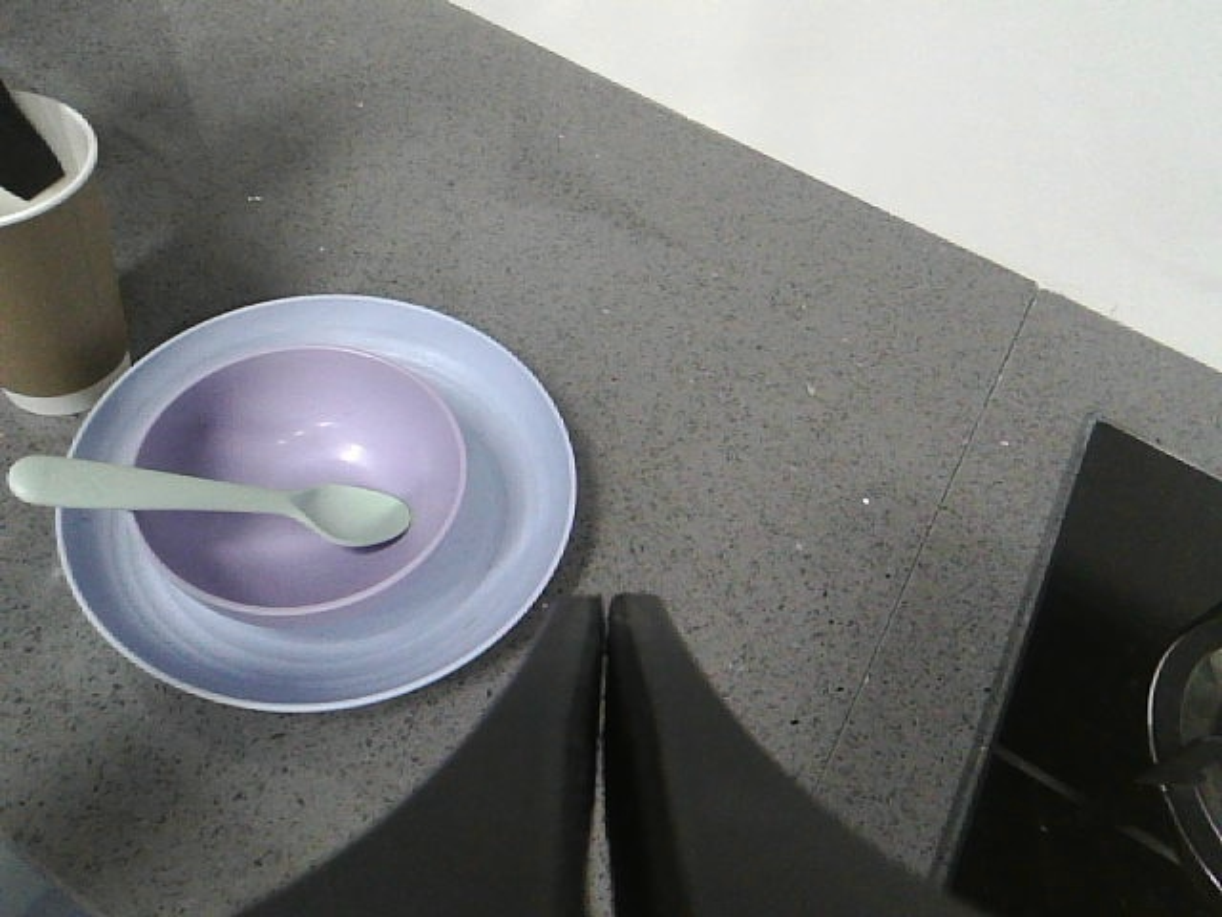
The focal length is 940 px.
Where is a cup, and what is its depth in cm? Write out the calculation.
Position in the image: (62, 310)
Edges: (64, 106), (64, 413)
Size in the image = 413 - 106 = 307 px
Physical size: about 14.0 cm
Distance = focal length * physical size / size in the image = 940 * 14.0 / 307 = 42.9 cm
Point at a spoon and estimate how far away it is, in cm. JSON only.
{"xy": [354, 516], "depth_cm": 41.7}
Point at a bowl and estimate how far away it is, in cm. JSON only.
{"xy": [291, 419], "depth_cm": 44.2}
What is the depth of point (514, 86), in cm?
67.4
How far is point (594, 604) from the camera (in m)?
0.11
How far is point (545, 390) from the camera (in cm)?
46.1
